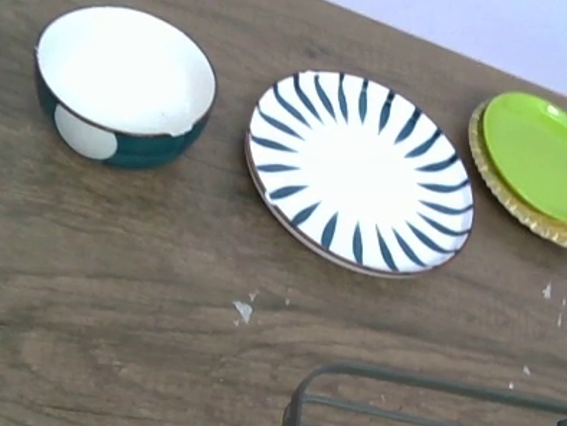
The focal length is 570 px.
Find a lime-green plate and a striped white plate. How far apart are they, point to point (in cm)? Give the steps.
Lime-green plate: at (546, 156), depth ≈ 55.1 cm
Striped white plate: at (351, 164), depth ≈ 46.9 cm
Gap in the image plane ≈ 20.3 cm
Depth gap = 55.1 - 46.9 = 8.2 cm
Total distance = √(gap in the image plane² + depth gap²) = √(20.3² + 8.2²) = 21.9 cm
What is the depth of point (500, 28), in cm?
59.8
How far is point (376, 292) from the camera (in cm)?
41.8
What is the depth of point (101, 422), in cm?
30.8
